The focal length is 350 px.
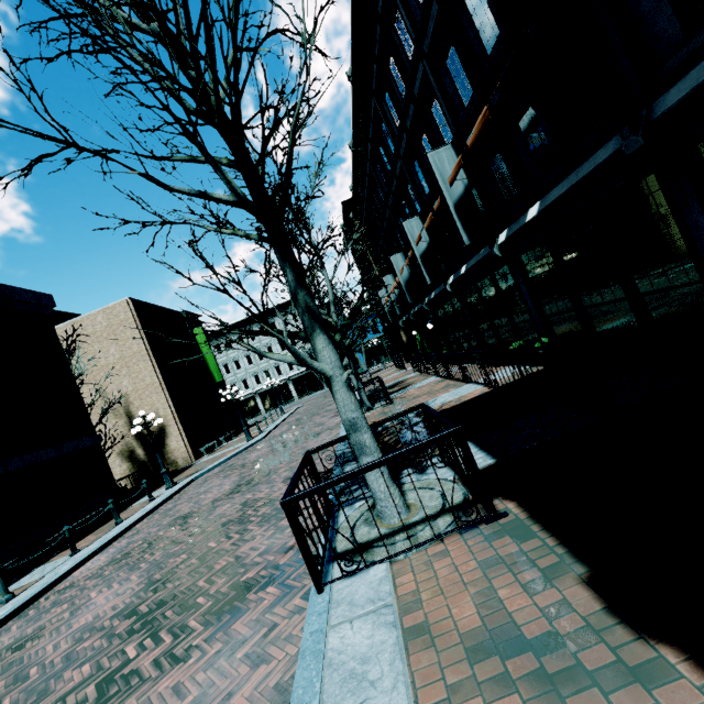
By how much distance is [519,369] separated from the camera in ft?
24.2

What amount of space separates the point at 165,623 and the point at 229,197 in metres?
5.58

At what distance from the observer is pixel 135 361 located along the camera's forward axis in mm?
23312

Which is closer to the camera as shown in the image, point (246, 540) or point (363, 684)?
point (363, 684)

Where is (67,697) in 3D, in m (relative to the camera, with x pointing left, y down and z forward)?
(3.16, 3.85, 3.92)

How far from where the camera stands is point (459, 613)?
2.72 m

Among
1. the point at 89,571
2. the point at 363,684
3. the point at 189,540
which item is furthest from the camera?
the point at 89,571

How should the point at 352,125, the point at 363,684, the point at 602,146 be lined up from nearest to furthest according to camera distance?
the point at 363,684, the point at 602,146, the point at 352,125

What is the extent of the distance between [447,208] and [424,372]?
8.28 meters

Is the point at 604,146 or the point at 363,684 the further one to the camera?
the point at 604,146

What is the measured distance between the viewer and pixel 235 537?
668cm

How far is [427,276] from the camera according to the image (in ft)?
49.2

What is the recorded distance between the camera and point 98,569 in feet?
27.5

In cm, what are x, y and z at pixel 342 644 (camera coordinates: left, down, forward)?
(8, 237, 286)

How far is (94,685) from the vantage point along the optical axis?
3934 millimetres

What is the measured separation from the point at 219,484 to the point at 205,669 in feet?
32.2

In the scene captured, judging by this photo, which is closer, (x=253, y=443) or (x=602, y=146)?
(x=602, y=146)

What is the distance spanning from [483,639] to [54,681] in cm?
541

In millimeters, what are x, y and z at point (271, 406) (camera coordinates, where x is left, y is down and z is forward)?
(11334, 7633, 49344)

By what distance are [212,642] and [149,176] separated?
198 inches

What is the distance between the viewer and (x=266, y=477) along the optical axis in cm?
1051

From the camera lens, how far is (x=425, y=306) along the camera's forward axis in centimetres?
1983

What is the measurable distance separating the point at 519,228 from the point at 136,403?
24312 millimetres
